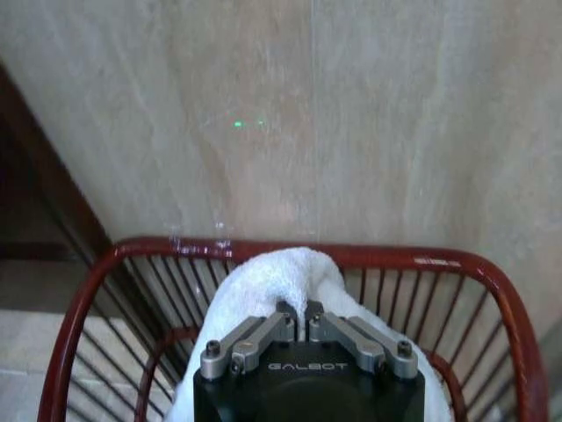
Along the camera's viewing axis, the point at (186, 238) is 30.2 centimetres out.
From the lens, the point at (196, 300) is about 34.2 centimetres away.
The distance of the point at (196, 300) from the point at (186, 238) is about 7.1 centimetres.
